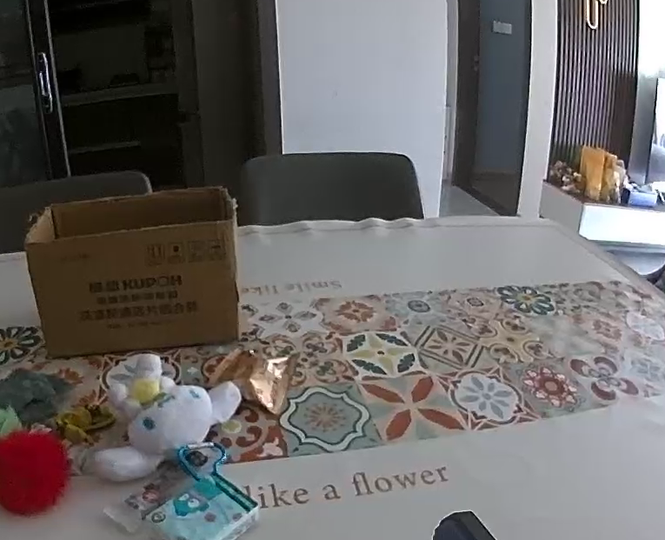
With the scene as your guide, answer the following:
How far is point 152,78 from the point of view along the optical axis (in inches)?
121.03

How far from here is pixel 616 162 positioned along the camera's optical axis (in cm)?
264.5

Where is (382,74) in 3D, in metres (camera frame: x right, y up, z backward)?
(0.196, 0.669, -1.755)

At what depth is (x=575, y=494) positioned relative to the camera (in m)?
0.429

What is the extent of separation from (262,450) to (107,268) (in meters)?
0.257

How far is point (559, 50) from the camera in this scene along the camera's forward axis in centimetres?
266.5

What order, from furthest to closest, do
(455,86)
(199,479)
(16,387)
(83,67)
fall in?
(455,86) > (83,67) > (16,387) > (199,479)

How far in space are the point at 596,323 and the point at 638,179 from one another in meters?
2.927

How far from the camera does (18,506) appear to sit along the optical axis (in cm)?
34.6

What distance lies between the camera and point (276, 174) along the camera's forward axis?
1.038 metres

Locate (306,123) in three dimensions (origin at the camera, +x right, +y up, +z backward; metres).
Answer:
(-0.071, 0.490, -1.757)

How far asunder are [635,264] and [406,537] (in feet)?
9.850

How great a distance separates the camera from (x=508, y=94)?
3299mm

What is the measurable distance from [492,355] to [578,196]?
242.8 cm

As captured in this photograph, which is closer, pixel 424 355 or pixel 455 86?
pixel 424 355

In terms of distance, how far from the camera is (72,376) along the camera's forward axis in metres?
0.540

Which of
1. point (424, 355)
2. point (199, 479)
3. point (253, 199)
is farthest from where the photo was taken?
point (253, 199)

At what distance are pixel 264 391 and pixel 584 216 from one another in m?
2.589

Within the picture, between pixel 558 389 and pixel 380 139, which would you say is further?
pixel 380 139

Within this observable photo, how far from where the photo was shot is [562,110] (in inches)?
110.95

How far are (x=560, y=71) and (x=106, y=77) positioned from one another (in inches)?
105.13

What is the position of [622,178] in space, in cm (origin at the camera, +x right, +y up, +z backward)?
(168.8, 57.9, -274.1)
